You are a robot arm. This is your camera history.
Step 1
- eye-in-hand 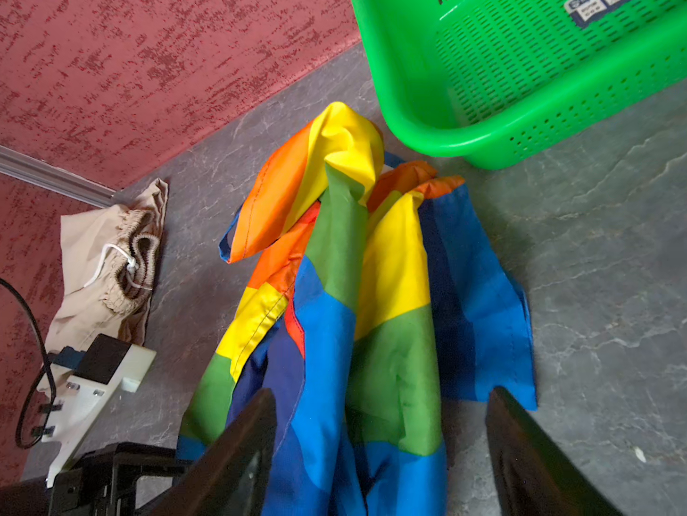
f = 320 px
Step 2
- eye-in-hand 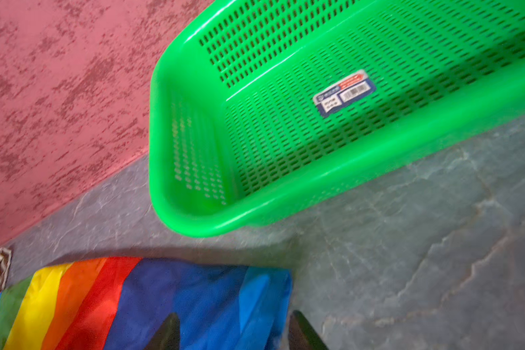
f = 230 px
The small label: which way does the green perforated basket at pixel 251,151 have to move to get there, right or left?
Right.
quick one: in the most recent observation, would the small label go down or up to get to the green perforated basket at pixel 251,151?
Down.
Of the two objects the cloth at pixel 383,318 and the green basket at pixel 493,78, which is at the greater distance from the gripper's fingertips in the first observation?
The green basket.
